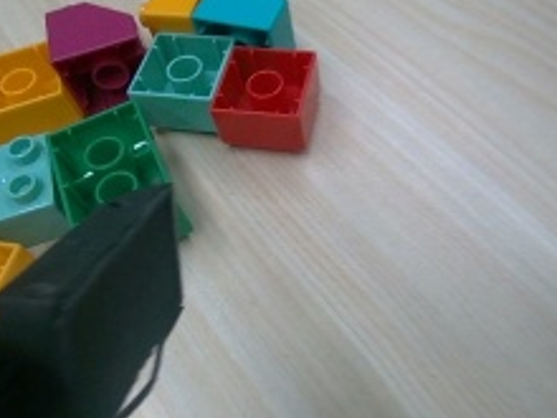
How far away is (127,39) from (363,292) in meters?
0.12

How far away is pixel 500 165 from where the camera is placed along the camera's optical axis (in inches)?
7.27

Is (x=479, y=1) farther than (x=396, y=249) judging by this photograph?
Yes

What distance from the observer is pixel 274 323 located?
0.557ft

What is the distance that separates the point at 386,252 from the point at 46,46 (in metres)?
0.15

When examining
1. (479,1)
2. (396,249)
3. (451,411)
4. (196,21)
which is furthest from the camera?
(479,1)

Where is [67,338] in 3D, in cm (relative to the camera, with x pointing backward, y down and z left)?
(-6.7, 1.5, 2.4)

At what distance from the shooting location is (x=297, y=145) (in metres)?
0.20

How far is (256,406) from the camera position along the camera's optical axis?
159 mm

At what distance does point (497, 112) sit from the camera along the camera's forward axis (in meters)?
0.20

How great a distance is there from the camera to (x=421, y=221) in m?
0.18

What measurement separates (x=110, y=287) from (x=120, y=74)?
0.522ft

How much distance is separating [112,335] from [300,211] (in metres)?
0.12

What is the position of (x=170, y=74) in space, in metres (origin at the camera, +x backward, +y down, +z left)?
(-0.203, -0.049, 0.038)

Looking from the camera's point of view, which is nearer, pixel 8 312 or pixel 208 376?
pixel 8 312

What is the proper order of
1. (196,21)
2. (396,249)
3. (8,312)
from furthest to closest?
(196,21) → (396,249) → (8,312)

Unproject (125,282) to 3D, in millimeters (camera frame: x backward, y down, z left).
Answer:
(-79, 10, 20)

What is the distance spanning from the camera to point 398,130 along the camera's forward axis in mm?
199

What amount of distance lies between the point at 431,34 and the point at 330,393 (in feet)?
0.49

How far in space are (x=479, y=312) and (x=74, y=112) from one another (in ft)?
0.53

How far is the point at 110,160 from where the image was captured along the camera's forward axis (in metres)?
0.19

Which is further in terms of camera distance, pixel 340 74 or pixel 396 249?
pixel 340 74

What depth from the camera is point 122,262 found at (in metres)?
0.08
